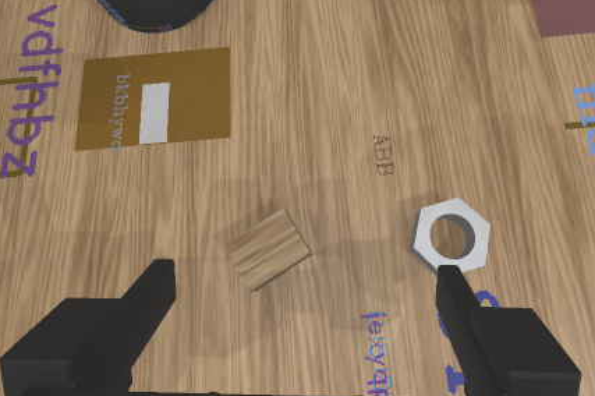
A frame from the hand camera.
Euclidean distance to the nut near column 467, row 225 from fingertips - 8 cm
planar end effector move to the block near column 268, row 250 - Left: 2 cm, then up: 0 cm
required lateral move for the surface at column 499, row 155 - Right
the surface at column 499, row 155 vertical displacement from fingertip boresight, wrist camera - Up: 4 cm
